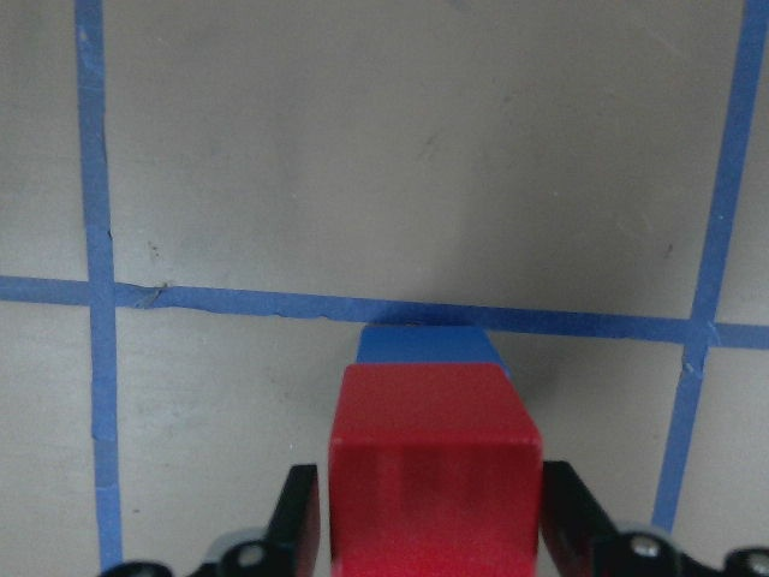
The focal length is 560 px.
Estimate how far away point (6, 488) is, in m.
0.237
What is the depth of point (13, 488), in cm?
23.7
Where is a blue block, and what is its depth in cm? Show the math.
Pixel: (427, 344)
Endpoints: (359, 340), (495, 350)
Size in the image = sqrt((495 - 359)^2 + (350 - 340)^2) = 136 px
Physical size ≈ 4.9 cm
Distance from the camera = focal length * physical size / size in the image = 560 * 4.9 / 136 = 20.2 cm
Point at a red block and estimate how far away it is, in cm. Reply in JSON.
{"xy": [433, 482], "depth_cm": 12.9}
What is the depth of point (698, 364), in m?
0.226
